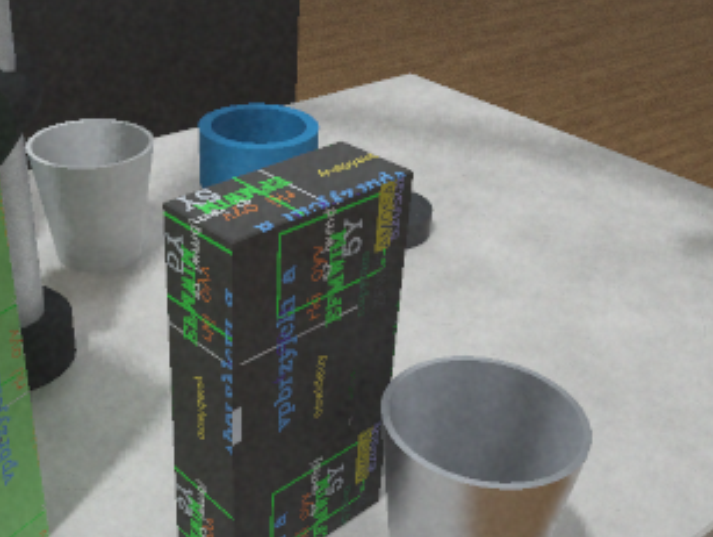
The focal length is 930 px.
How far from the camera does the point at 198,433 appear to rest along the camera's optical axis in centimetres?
36.9

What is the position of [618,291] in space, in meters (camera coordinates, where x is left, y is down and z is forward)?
(-0.172, 0.016, 0.644)

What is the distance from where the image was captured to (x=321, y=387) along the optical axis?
0.381 m

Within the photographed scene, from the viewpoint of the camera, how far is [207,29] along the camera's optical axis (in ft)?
3.496

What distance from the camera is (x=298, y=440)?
0.384 m

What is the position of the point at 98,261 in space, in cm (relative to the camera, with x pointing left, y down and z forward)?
(17.4, -0.5, 61.5)

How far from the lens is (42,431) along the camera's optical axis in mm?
478

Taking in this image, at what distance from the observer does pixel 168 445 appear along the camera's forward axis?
1.566 ft

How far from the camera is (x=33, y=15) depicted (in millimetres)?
916

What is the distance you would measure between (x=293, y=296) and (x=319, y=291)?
14 mm

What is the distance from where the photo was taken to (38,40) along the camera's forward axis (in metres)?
0.930
